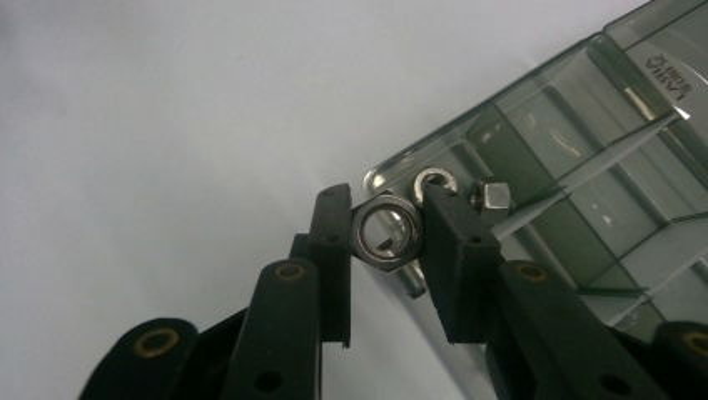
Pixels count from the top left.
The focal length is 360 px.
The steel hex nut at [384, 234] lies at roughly 179 mm from the camera.
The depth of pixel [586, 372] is 48 mm.
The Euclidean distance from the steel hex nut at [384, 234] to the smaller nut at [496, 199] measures 54 mm.
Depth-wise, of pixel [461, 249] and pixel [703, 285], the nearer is pixel [461, 249].
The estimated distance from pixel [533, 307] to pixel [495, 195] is 109 mm.
